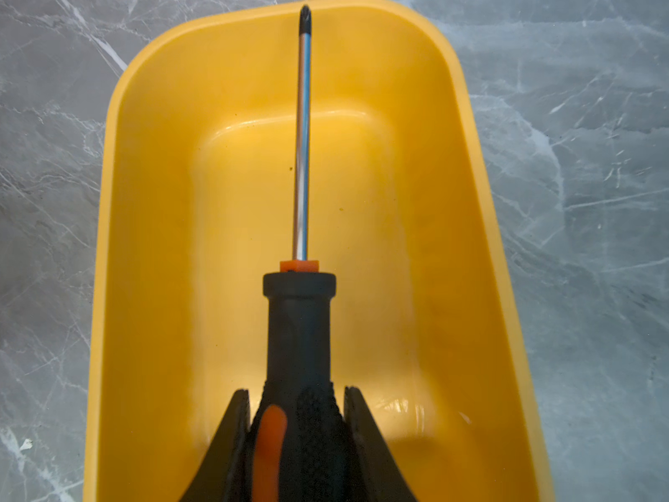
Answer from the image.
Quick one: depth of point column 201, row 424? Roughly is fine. 15 cm
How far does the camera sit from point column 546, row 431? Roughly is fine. 17 cm
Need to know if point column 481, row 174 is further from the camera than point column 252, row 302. no
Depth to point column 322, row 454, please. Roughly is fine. 7 cm
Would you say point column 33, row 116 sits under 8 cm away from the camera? no
